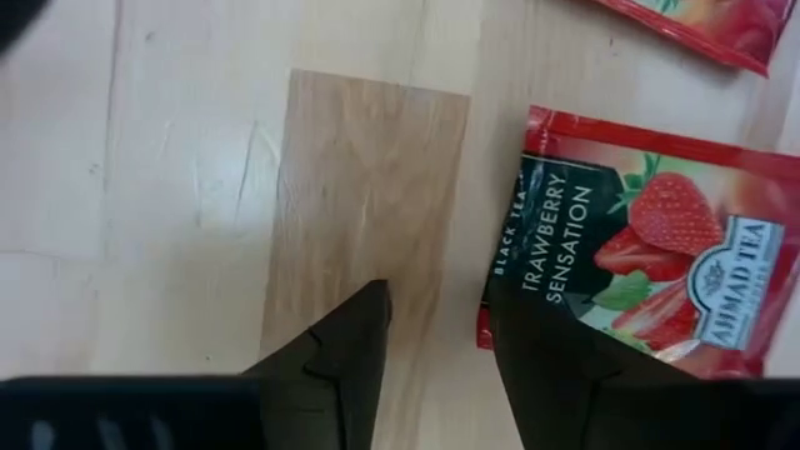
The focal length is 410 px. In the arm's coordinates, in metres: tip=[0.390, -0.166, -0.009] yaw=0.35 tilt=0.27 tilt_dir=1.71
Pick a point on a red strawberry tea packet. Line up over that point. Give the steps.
Red strawberry tea packet: at (651, 236)
Where the gripper would land: (439, 299)
Offset right in the picture: about 0.048 m
Offset up in the picture: about 0.018 m
Picture right, in the arm's axes = (cos(yaw), sin(yaw)) = (cos(0.35), sin(0.35)) = (0.939, 0.343)
Picture up, in the arm's axes = (-sin(yaw), cos(yaw)) = (-0.343, 0.939)
Move = offset right * picture right + offset up * picture up = 0.048 * (0.939, 0.343) + 0.018 * (-0.343, 0.939) = (0.039, 0.033) m
Goal = tip + move = (0.390, -0.166) + (0.039, 0.033) = (0.429, -0.133) m
Distance to move = sqrt(0.039^2 + 0.033^2) = 0.051 m
Lined up before the move (within 0.02 m)? 0.051 >= 0.02, so no
